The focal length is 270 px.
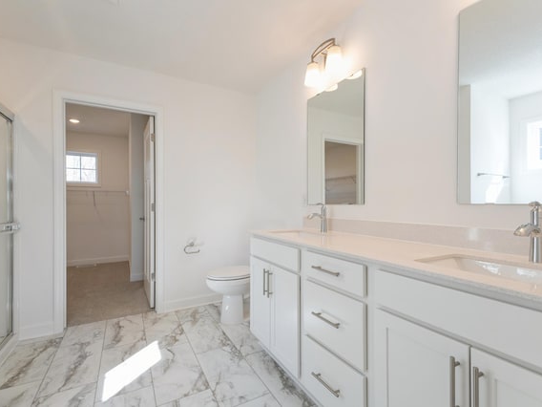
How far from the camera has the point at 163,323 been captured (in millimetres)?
2361

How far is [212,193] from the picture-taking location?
289 centimetres

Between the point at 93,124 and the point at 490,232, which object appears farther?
the point at 93,124

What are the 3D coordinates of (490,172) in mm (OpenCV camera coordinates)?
(969, -137, 1217)

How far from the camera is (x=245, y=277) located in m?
2.33

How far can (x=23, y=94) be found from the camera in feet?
6.75

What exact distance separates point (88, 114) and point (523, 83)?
4.49 metres

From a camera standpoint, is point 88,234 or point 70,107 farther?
point 88,234

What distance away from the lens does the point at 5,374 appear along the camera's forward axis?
5.33 ft

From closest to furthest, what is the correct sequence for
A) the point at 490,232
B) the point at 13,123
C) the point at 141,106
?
the point at 490,232 → the point at 13,123 → the point at 141,106

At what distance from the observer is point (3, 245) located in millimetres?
1897

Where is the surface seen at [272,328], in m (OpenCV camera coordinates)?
(0.01, 0.81, 1.73)

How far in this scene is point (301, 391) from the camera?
152 cm

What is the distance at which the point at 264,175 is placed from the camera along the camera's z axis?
295 centimetres

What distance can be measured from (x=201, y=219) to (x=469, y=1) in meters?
2.54

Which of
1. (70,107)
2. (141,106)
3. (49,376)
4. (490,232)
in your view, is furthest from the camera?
(70,107)

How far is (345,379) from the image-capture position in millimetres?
1169

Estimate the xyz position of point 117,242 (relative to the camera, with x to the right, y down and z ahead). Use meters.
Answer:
(-2.87, 0.72, 4.89)

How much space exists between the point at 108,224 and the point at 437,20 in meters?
5.32

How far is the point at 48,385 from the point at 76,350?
39cm

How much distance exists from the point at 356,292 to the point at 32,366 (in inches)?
84.1

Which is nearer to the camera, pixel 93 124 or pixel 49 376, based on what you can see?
pixel 49 376

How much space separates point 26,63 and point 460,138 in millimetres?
3075
